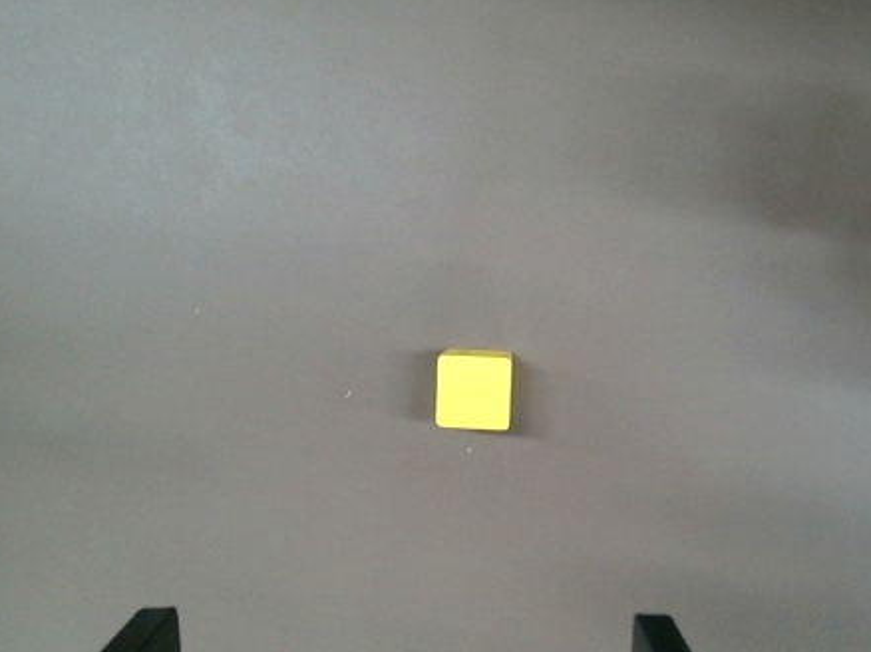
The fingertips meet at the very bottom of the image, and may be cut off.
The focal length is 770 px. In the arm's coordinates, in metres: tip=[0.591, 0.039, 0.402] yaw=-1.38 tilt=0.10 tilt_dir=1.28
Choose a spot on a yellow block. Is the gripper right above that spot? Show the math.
Yellow block: pixel (474, 378)
Spot straight below the gripper: (491, 404)
Gap right in the picture ≈ -0.011 m
Gap up in the picture ≈ 0.017 m
Picture right, in the arm's axes = (cos(yaw), sin(yaw)) = (cos(-1.38), sin(-1.38)) = (0.190, -0.982)
Picture up, in the arm's axes = (-sin(yaw), cos(yaw)) = (0.982, 0.190)
Move = gap right × picture right + gap up × picture up = -0.011 × (0.190, -0.982) + 0.017 × (0.982, 0.190) = (0.015, 0.014) m
Goal = tip + move = (0.591, 0.039) + (0.015, 0.014) = (0.606, 0.053) m
Length of the move = √(0.015² + 0.014²) = 0.021 m
Lined up (within 0.02 m)? 0.021 ≥ 0.02, so no
